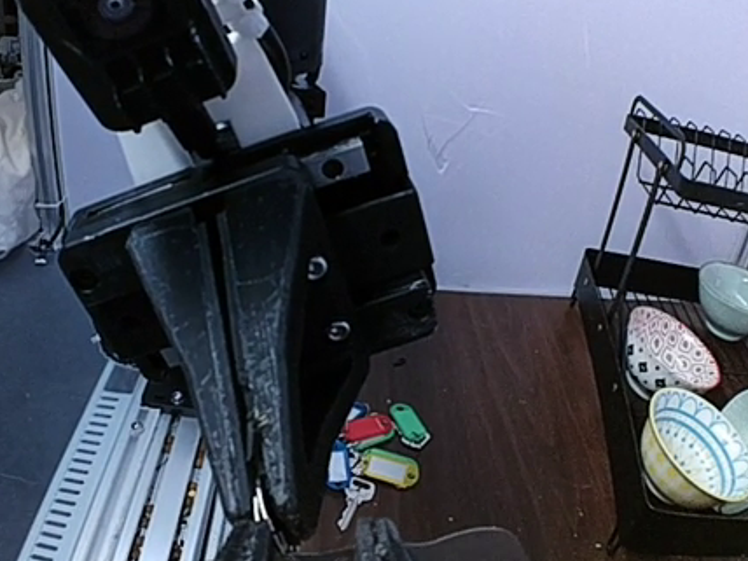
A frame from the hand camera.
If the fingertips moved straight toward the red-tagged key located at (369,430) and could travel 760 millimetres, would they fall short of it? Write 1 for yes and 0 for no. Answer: 0
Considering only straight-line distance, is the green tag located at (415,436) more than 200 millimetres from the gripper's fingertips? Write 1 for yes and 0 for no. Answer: 1
